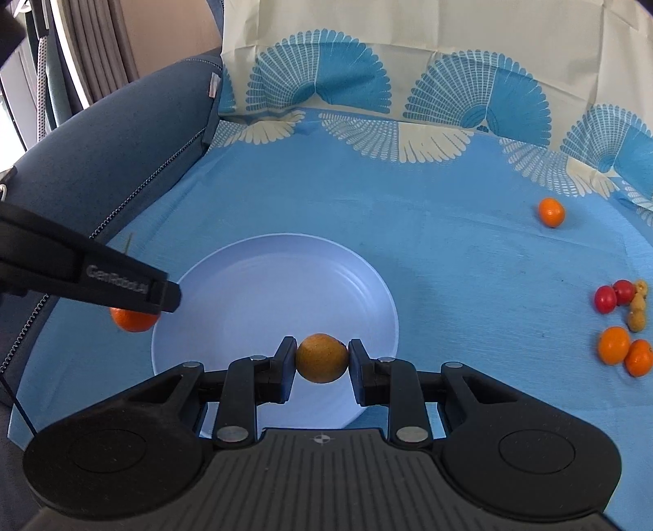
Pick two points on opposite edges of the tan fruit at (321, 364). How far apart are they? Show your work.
Physical size ≈ 2.1 cm
Endpoints: (321, 333), (321, 382)
Size in the image = 382 - 333 = 49 px
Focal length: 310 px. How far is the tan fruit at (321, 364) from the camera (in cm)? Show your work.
Distance from the camera = focal length * physical size / size in the image = 310 * 2.1 / 49 = 13.3 cm
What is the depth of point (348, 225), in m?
0.33
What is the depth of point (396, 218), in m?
0.33
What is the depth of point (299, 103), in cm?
48.1
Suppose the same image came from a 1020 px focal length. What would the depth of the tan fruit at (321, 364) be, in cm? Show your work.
Distance from the camera = focal length * physical size / size in the image = 1020 * 2.1 / 49 = 43.7 cm
